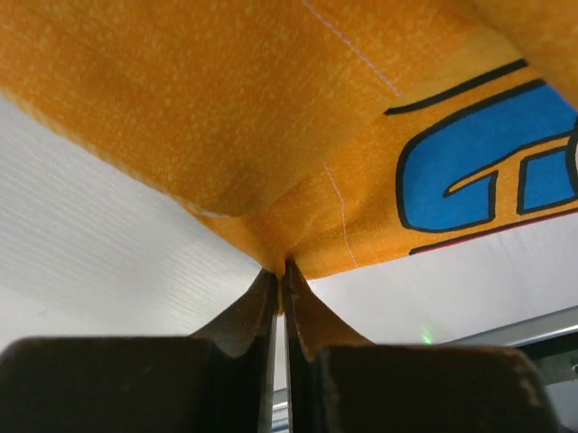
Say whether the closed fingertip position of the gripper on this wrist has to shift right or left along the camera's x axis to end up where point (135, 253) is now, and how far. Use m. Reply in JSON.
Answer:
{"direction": "left", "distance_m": 0.052}

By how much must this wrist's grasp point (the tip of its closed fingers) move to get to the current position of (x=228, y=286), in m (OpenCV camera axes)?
(-0.022, 0.008, 0.002)

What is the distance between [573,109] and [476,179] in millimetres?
30

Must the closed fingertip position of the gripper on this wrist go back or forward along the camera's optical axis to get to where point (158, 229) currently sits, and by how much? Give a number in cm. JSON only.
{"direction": "back", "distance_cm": 2.9}

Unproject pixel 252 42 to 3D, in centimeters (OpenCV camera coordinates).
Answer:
(-0.8, -3.8, 7.5)

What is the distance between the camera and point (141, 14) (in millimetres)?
70

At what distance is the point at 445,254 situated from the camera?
14.5 centimetres

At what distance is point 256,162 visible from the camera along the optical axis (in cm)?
9.8

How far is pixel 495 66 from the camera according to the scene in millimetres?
86

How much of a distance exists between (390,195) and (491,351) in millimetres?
87

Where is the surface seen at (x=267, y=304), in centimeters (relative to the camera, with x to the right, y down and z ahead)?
(-0.6, 2.3, 9.8)

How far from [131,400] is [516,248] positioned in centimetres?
16.0

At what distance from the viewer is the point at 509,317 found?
0.655ft

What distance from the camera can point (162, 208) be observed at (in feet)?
0.370

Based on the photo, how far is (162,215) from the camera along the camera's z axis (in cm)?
11.5

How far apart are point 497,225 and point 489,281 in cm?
4.5

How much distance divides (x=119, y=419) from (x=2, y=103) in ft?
0.287

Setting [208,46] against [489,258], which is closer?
[208,46]

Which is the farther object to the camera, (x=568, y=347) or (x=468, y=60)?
(x=568, y=347)

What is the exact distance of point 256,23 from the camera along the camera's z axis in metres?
0.073

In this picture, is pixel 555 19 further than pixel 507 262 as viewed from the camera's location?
No

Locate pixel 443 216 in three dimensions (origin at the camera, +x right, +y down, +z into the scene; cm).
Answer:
(5.5, -0.1, 12.6)

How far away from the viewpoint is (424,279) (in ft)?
0.519

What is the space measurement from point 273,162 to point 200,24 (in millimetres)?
39

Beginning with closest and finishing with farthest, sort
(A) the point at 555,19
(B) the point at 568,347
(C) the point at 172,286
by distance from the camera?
1. (A) the point at 555,19
2. (C) the point at 172,286
3. (B) the point at 568,347

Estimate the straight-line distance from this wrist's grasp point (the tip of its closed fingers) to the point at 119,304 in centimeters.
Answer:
7.4

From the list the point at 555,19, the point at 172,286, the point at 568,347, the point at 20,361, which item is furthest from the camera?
the point at 568,347
